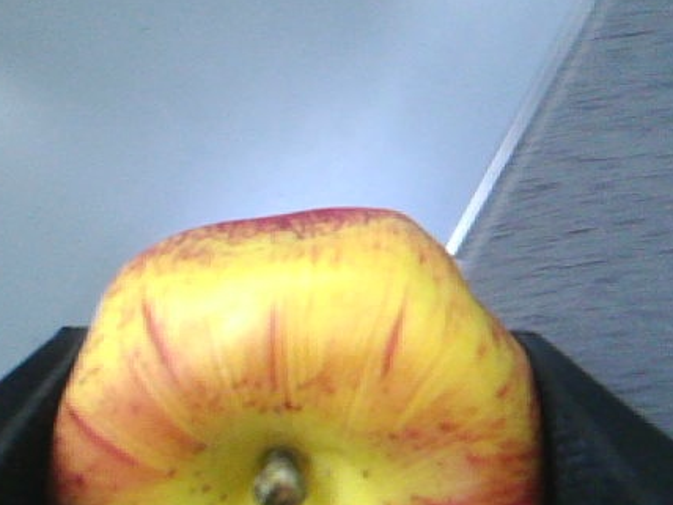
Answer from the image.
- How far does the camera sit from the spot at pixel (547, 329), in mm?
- about 272 millimeters
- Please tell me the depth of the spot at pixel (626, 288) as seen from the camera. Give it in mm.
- about 270 millimeters
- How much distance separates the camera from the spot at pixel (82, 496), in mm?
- about 90 millimeters
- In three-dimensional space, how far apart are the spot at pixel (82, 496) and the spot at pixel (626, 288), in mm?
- about 221 millimeters
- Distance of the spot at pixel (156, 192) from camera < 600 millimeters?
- no
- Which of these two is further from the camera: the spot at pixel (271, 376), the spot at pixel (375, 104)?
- the spot at pixel (375, 104)
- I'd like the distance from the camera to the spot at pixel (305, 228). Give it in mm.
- about 98 millimeters
